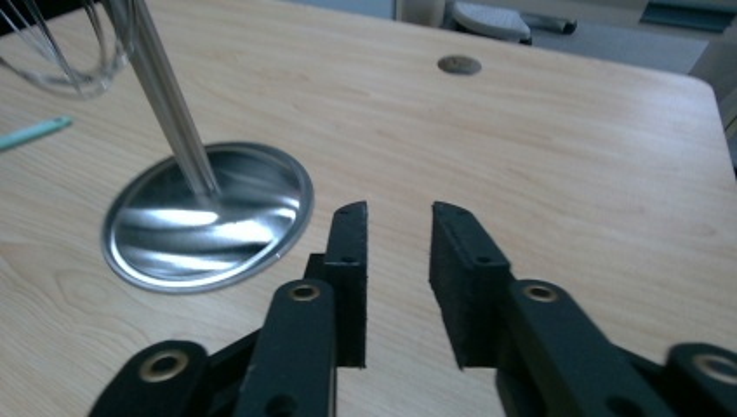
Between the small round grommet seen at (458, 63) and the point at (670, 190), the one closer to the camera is the point at (670, 190).
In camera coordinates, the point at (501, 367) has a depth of 7.5 centimetres.
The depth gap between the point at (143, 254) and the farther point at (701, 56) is 122.1 centimetres.
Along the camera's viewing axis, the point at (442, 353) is 19.8 centimetres out.
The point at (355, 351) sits 7.8 centimetres from the camera.
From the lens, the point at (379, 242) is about 25.0 centimetres away.
